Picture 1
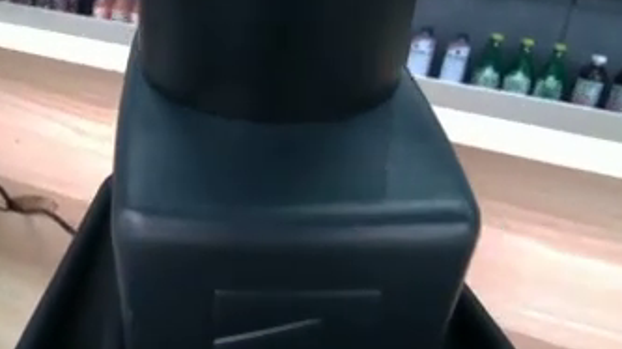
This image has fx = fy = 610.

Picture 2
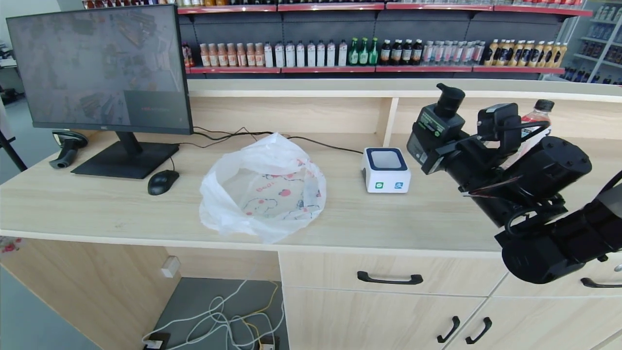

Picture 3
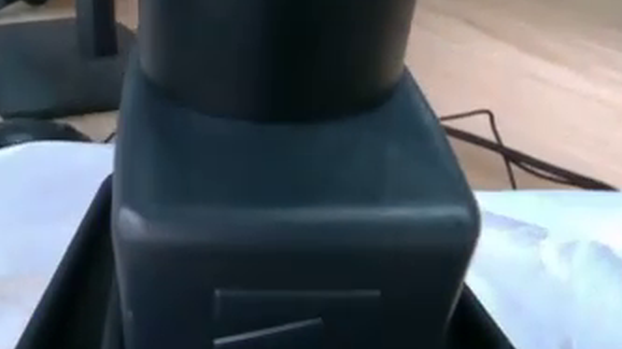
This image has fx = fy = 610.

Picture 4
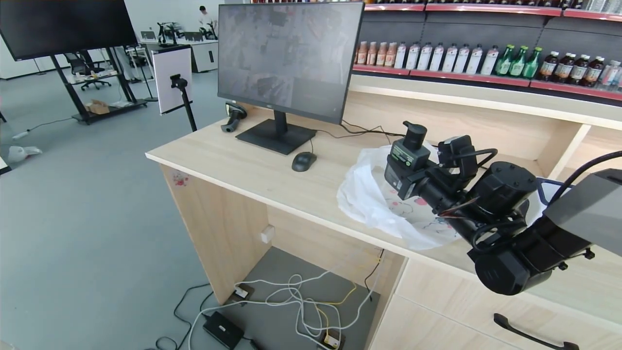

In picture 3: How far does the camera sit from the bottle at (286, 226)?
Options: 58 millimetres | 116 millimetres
58 millimetres
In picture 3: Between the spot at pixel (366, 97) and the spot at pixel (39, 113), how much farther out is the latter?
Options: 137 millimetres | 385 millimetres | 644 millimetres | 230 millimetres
385 millimetres
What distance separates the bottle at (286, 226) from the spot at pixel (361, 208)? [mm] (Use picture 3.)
8 millimetres
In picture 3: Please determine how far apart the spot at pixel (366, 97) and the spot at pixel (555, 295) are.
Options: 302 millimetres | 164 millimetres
164 millimetres
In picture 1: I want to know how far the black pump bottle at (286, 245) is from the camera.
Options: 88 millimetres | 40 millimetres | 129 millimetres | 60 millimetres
60 millimetres
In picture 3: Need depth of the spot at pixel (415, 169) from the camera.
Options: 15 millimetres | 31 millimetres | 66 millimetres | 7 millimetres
66 millimetres
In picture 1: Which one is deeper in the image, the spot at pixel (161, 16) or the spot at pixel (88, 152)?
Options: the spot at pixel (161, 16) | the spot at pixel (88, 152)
the spot at pixel (88, 152)
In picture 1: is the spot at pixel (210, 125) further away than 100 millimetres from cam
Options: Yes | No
No
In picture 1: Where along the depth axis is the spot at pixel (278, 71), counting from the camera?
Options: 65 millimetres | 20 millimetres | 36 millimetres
65 millimetres
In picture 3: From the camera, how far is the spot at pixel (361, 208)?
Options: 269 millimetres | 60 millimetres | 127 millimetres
60 millimetres
